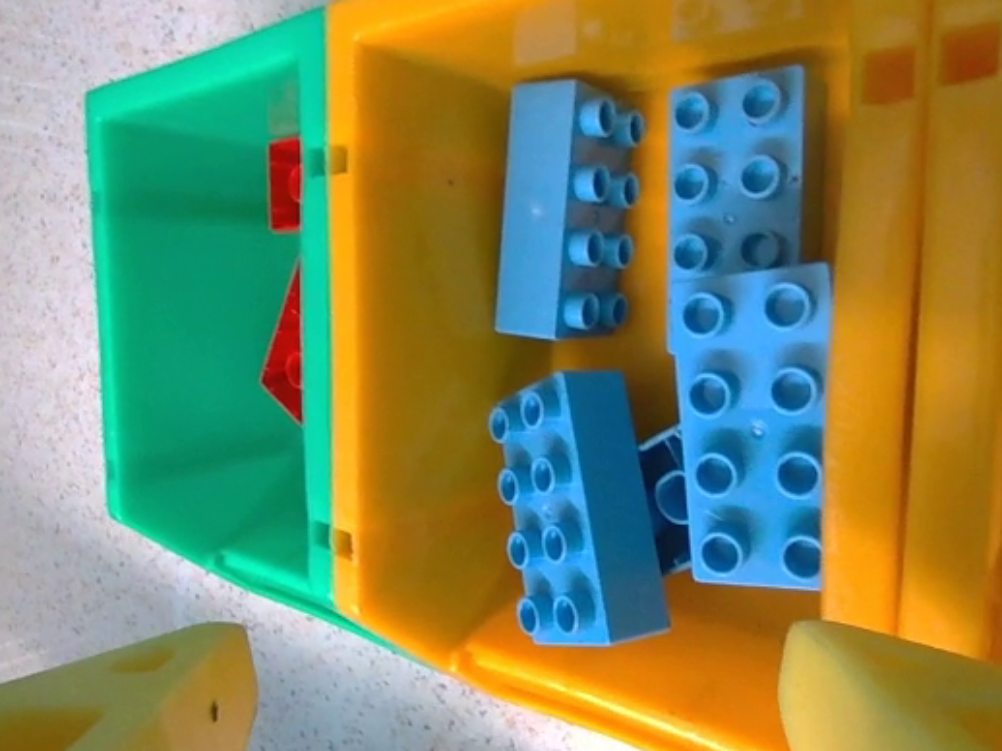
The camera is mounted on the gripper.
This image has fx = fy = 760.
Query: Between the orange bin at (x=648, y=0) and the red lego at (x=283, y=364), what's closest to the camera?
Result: the orange bin
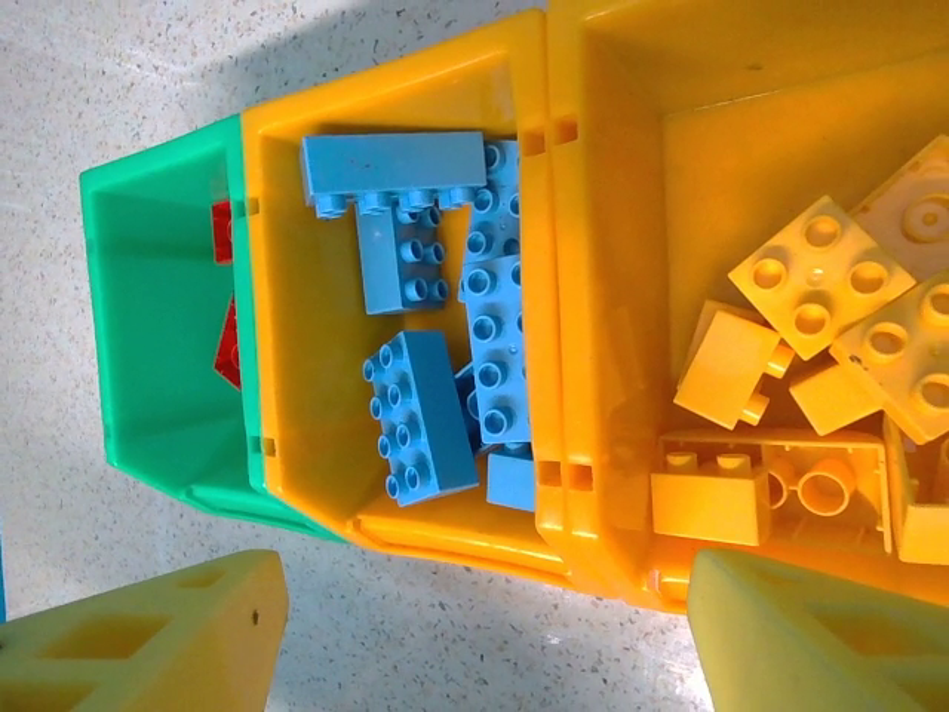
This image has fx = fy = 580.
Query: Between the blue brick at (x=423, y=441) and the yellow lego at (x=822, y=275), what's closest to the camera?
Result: the yellow lego
